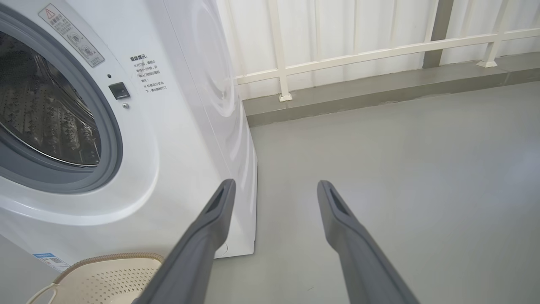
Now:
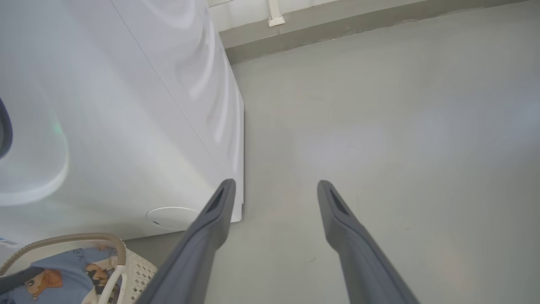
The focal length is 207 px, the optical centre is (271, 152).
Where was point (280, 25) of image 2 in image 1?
[288, 101]
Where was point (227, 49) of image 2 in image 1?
[246, 116]
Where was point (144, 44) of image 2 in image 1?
[215, 128]
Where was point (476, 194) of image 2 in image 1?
[439, 240]
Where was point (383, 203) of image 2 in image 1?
hidden
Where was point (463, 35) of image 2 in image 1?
[433, 115]
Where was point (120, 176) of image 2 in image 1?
[178, 207]
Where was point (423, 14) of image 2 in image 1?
[402, 97]
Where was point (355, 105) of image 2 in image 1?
[346, 167]
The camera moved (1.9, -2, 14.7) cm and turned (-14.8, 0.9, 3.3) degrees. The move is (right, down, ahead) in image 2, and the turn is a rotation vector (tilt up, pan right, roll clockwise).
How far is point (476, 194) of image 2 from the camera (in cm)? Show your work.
Same point in image 1: (439, 240)
Lens distortion: too large to triangulate
Estimated depth ≈ 36.0 cm
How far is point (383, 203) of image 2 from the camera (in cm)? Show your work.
Same point in image 1: hidden, so can't triangulate
Estimated depth ≈ 39.3 cm
